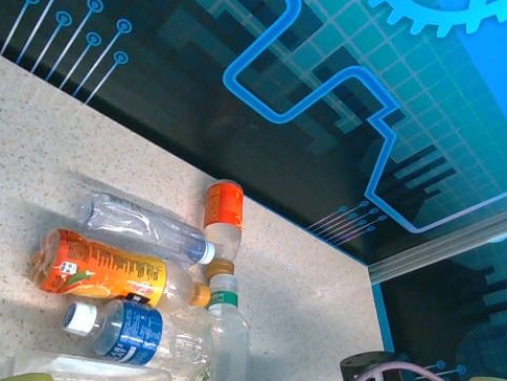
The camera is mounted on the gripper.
Which way must the small white cap seen at (209, 249) move to reach the orange-label bottle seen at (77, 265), left or right?
=> left
Assess: is the orange-label bottle narrow enough for a finger spread of 2.8 centimetres?
=> no
